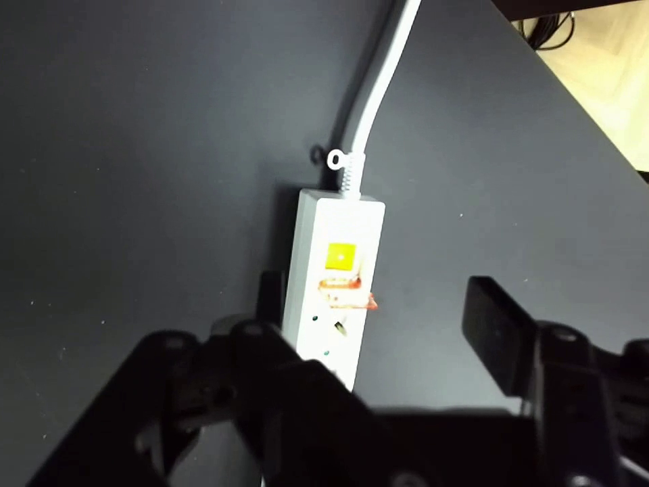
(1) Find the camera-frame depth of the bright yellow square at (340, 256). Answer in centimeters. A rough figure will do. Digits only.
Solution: 33
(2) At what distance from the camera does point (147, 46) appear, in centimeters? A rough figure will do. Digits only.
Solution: 29
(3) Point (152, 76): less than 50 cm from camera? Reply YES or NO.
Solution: YES
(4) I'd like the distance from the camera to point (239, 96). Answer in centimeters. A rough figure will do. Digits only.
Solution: 32
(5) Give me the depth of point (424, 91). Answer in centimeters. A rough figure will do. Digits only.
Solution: 36
